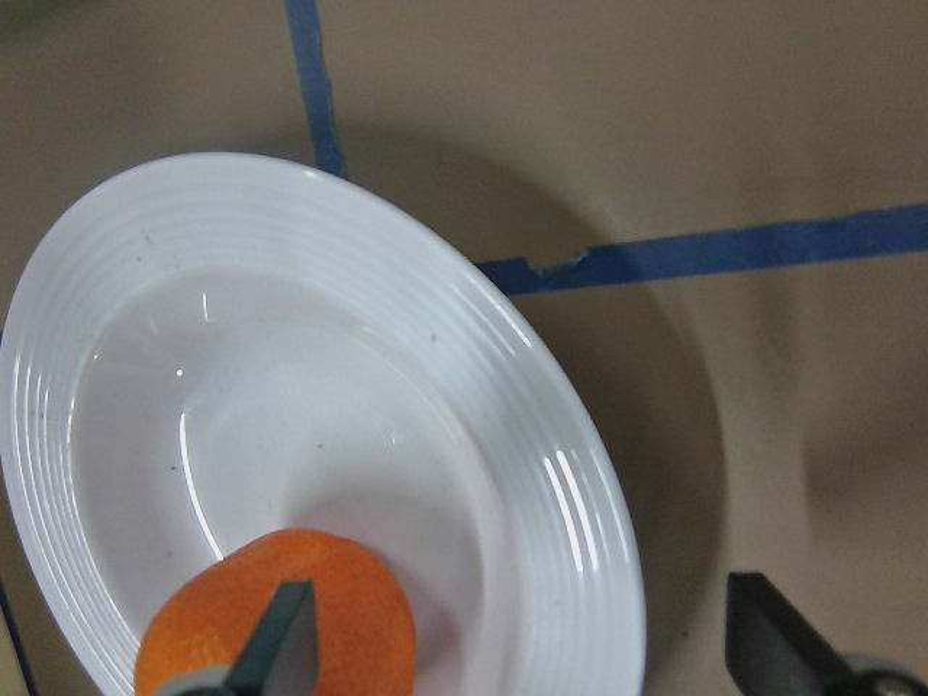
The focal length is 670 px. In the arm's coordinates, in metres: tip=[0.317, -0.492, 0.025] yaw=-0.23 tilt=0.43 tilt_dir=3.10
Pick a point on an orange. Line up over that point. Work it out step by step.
Orange: at (366, 627)
Spot straight below the gripper: (530, 570)
Offset right in the picture: about -0.042 m
Offset up in the picture: about -0.018 m
Picture right, in the arm's axes = (cos(yaw), sin(yaw)) = (cos(-0.23), sin(-0.23)) = (0.974, -0.228)
Picture up, in the arm's axes = (-sin(yaw), cos(yaw)) = (0.228, 0.974)
Move = offset right * picture right + offset up * picture up = -0.042 * (0.974, -0.228) + (-0.018) * (0.228, 0.974) = (-0.045, -0.008) m
New position = tip + move = (0.317, -0.492) + (-0.045, -0.008) = (0.272, -0.500) m
Distance to move = sqrt((-0.045)^2 + (-0.008)^2) = 0.046 m
Lined up to begin with (within 0.02 m)? 0.046 >= 0.02, so no
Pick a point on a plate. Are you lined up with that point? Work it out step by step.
Plate: at (247, 351)
Spot straight below the gripper: (530, 570)
Offset right in the picture: about -0.093 m
Offset up in the picture: about 0.049 m
Picture right, in the arm's axes = (cos(yaw), sin(yaw)) = (cos(-0.23), sin(-0.23)) = (0.974, -0.228)
Picture up, in the arm's axes = (-sin(yaw), cos(yaw)) = (0.228, 0.974)
Move = offset right * picture right + offset up * picture up = -0.093 * (0.974, -0.228) + 0.049 * (0.228, 0.974) = (-0.079, 0.069) m
New position = tip + move = (0.317, -0.492) + (-0.079, 0.069) = (0.238, -0.423) m
Distance to move = sqrt((-0.079)^2 + 0.069^2) = 0.105 m
Lined up (within 0.02 m)? 0.105 >= 0.02, so no
